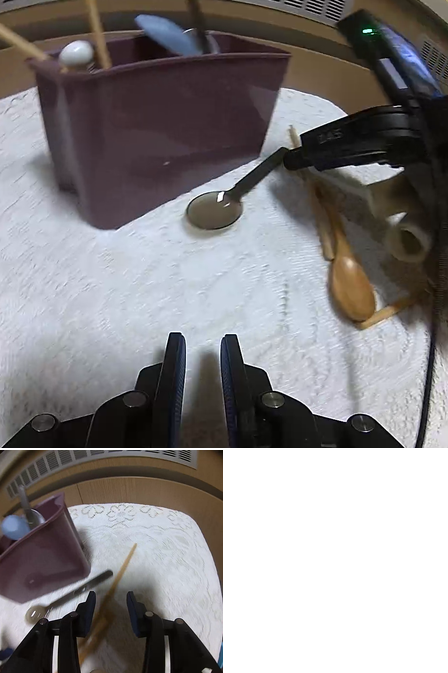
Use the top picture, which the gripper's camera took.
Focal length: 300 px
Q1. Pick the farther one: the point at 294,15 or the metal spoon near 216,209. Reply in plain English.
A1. The point at 294,15, it's more distant.

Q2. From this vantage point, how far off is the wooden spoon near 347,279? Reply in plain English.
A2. It's about 17.9 cm away.

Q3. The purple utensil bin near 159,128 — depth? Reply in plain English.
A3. Roughly 16.2 cm.

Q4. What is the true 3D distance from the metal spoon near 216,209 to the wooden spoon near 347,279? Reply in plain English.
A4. Best guess: 9.8 cm.

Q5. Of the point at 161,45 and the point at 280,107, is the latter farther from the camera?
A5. Yes

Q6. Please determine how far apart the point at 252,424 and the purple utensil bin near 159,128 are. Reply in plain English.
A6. Best guess: 15.1 cm.

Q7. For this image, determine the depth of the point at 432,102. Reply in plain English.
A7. That's 12.3 cm.

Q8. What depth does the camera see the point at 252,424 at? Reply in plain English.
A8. Roughly 6.6 cm.

